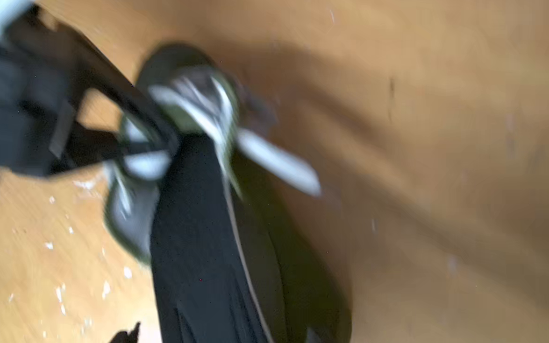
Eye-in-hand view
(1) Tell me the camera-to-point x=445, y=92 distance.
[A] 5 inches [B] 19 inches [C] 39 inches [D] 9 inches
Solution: D
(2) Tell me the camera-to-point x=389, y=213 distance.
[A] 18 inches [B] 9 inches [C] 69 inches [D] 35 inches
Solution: B
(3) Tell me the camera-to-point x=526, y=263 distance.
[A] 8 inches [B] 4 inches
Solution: A
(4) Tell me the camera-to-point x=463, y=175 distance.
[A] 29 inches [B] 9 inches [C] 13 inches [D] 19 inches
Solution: B
